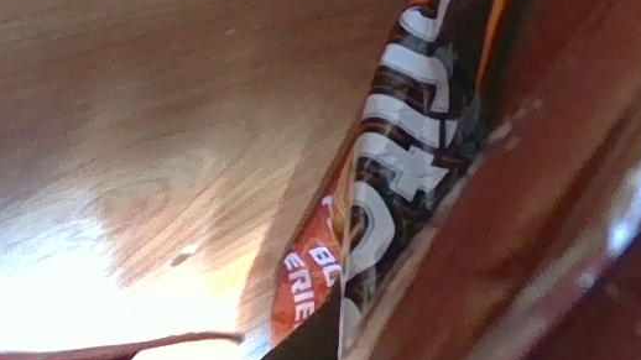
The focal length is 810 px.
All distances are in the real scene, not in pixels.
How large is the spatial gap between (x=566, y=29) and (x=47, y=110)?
51 mm

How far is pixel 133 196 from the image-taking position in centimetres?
10.6

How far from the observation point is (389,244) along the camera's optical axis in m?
0.083

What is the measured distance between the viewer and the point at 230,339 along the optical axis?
179mm

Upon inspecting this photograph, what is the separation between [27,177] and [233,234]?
54 mm

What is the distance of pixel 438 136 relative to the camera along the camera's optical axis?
0.081 m

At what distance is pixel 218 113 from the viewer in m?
0.106

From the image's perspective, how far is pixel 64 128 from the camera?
0.285 feet

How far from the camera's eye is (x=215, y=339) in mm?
171

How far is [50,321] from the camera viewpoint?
0.378ft

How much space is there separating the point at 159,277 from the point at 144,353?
2.4 cm

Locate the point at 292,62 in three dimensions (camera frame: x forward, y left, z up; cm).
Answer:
(11.0, 0.4, 1.6)

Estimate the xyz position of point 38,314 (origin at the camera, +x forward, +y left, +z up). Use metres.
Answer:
(0.111, 0.037, -0.018)

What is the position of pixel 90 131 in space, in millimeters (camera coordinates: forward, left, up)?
(91, 25, 5)

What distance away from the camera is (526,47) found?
2.82 inches
